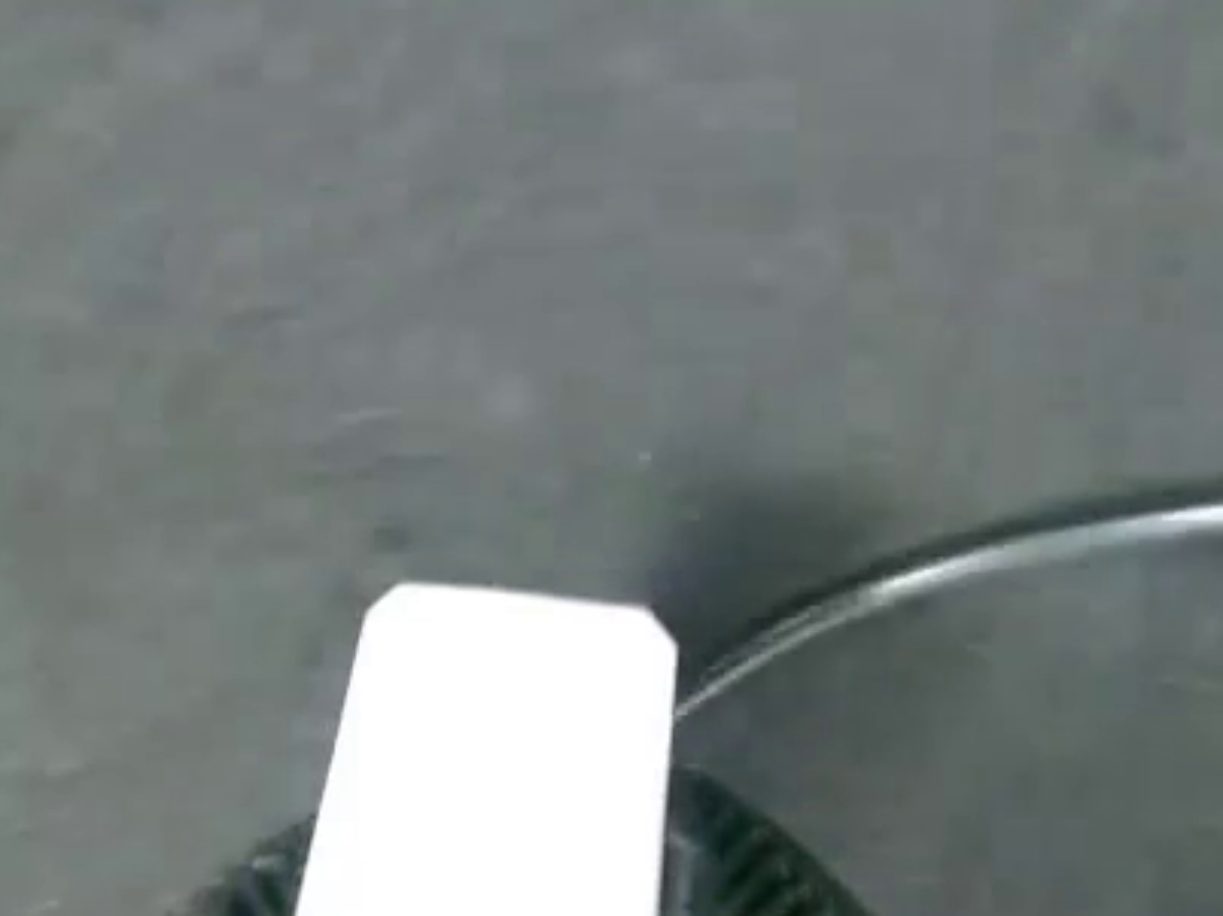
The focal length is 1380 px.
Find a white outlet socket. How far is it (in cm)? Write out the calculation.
Position in the image: (485, 728)
Edge pixels: (309, 863), (659, 908)
Size in the image = √((659 − 309)² + (908 − 863)²) = 353 px
Real size ≈ 2.8 cm
Distance = focal length × real size ÷ size in the image = 1380 × 2.8 ÷ 353 = 10.9 cm
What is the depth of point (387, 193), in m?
0.11
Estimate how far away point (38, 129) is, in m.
0.11
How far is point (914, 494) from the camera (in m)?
0.12
